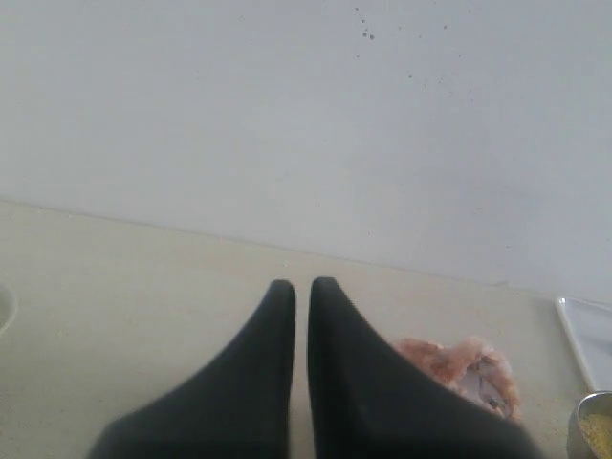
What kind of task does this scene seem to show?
Tabletop object handling, exact goal unclear

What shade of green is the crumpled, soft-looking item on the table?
It is pink, not green.

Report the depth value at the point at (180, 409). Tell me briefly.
Roughly 63 millimetres from the viewpoint.

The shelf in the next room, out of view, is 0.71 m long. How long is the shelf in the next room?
The shelf in the next room is 0.71 m long.

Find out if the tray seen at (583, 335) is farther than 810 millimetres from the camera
No.

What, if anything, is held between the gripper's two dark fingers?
Nothing can be seen held between the fingers.

